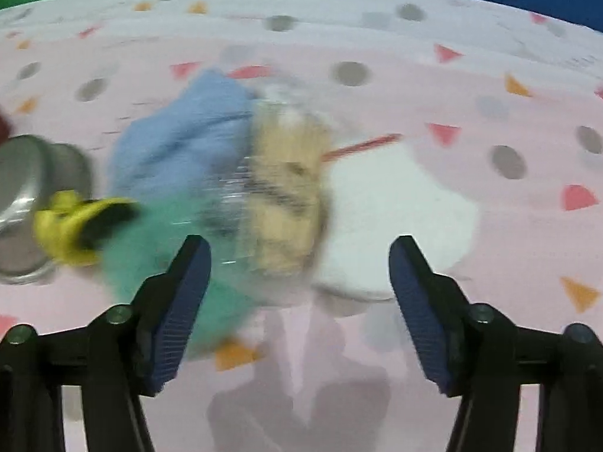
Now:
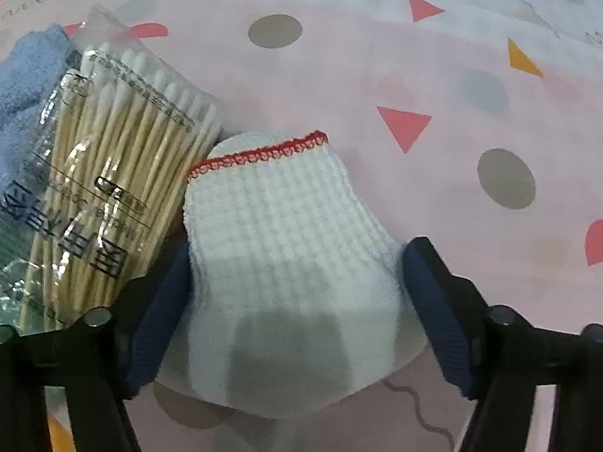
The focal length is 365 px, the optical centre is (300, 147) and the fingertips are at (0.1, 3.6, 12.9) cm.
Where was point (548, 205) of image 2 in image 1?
[536, 177]
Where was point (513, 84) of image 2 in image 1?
[510, 104]
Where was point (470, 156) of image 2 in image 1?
[484, 149]
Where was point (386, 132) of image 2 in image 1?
[433, 137]
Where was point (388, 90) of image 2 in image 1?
[430, 111]
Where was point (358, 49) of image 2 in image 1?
[407, 85]
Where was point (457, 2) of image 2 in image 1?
[469, 46]
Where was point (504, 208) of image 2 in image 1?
[507, 179]
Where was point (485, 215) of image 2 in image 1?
[495, 182]
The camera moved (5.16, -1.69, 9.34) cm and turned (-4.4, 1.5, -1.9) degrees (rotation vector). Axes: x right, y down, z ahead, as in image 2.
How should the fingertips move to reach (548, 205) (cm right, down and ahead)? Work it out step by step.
Match in image 1: (536, 177)
Lens distortion: large, but it mostly cancels out here
Corrected for the turn = (536, 177) rotated by (4.4, -1.5, 1.9) degrees = (521, 156)
Shift in y = 156 - 205 = -49 px
Pixels from centre = 156 - 147 = 9 px
Depth = (focal length × move down - pixels from centre × move ahead) / shift = (365 × (-1.69) - 9 × 9.34) / (-49) = (-616.85 - 84.06) / (-49) = -700.91 / (-49) = 14.3 cm
Right of the camera ≈ 11.8 cm
Down from the camera ≈ 2.8 cm
Offset = (right, down, depth) - fingertips = (11.8, 2.8, 14.3) - (0.1, 3.6, 12.9) = (11.7, -0.8, 1.4) cm
Is that point where the fingertips would close? no
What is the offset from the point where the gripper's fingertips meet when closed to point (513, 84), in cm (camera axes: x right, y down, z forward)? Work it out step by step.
Match in image 1: (510, 104)
Lens distortion: too large to triangulate
Depth by eye ≈ 18.1 cm
Right of the camera ≈ 12.2 cm
Down from the camera ≈ -3.6 cm
Offset = (right, down, depth) - fingertips = (12.2, -3.6, 18.1) - (0.1, 3.6, 12.9) = (12.1, -7.2, 5.2) cm
Is that point where the fingertips would close? no
